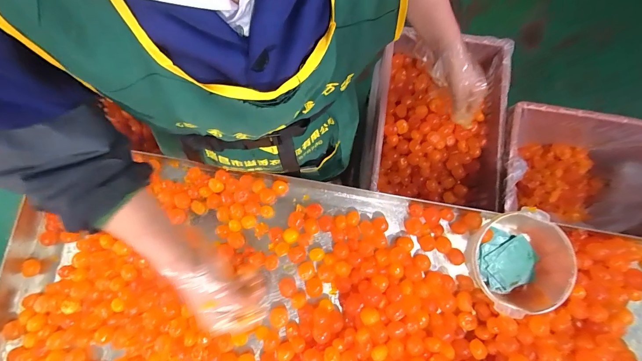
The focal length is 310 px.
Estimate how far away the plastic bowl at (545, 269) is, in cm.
52.6
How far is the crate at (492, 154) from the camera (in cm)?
77.2
